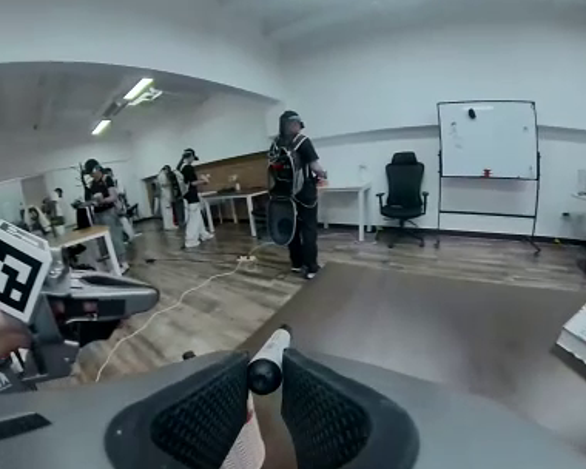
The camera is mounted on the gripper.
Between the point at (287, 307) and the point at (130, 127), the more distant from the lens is the point at (130, 127).
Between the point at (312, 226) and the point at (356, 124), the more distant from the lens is the point at (356, 124).
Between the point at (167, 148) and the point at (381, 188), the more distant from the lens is the point at (167, 148).
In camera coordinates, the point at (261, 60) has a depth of 2.94 m.
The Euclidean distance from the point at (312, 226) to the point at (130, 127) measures 6.58 m.
